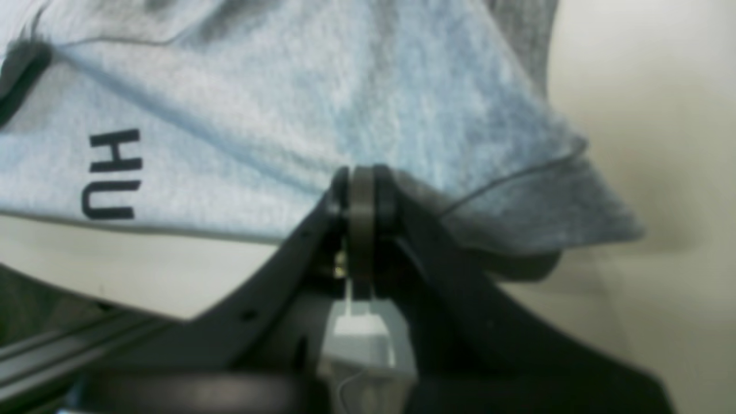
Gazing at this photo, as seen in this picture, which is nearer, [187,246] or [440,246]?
[440,246]

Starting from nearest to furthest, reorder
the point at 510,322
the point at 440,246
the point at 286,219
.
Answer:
the point at 510,322 < the point at 440,246 < the point at 286,219

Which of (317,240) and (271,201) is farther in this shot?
(271,201)

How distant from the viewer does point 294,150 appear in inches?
4.98

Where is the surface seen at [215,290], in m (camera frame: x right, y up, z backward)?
(-0.070, -0.038, -0.144)

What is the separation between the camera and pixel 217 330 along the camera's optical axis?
0.182ft

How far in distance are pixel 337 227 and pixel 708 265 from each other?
0.107m

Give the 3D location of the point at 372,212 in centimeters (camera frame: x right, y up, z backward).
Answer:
(0.1, -0.1, -9.2)

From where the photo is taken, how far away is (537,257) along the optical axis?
10.4 cm

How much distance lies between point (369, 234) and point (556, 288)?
0.065 m

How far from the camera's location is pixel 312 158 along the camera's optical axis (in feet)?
0.413

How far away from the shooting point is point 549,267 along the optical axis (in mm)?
103

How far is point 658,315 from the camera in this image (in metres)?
0.093

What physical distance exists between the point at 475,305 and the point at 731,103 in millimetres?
94

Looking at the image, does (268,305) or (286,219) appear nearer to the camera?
(268,305)

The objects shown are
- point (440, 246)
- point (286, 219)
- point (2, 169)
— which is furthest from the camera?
point (2, 169)

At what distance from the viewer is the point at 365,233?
3.60 inches

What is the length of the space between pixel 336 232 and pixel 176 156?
3.94 inches

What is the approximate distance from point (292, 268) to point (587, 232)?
0.088 m

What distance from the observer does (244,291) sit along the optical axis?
0.066 m

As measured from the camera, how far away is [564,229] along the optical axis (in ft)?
0.319

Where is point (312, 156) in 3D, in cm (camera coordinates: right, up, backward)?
(-2.2, 2.0, -12.6)
